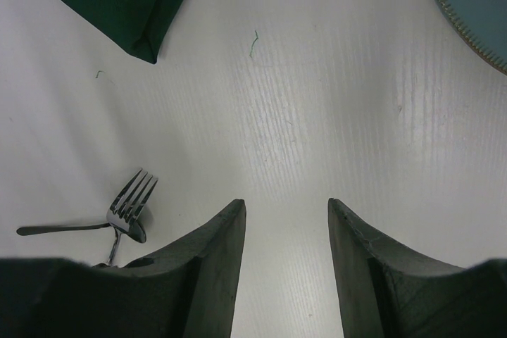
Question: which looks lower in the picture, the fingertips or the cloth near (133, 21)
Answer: The fingertips are lower in the picture.

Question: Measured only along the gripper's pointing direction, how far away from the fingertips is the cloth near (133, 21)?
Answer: 4.1 in forward.

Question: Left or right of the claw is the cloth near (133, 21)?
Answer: Left, as far as I can tell.

